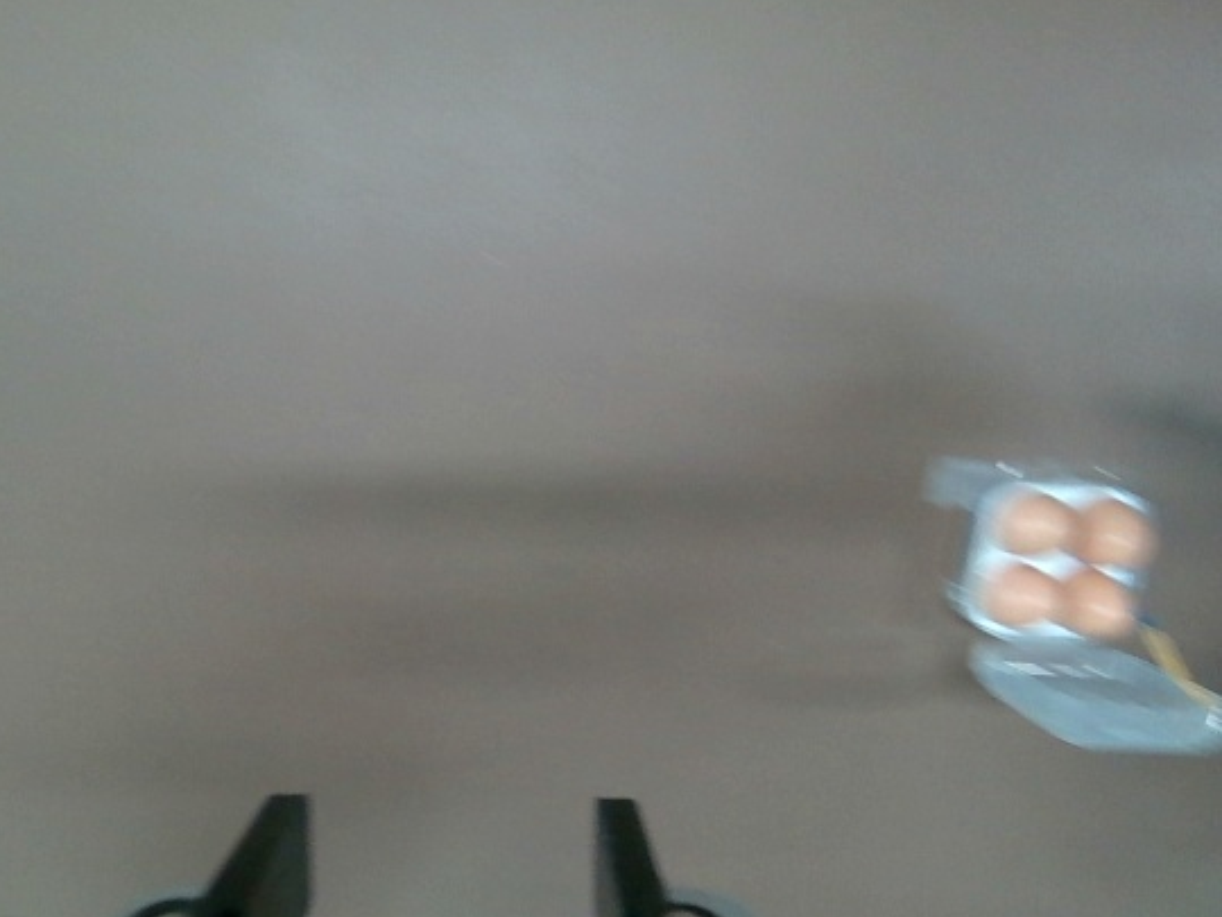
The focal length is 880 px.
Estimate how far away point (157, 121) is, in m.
0.486
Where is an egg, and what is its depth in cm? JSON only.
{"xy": [1033, 524], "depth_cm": 53.3}
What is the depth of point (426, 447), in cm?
53.8
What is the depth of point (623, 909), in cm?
12.6
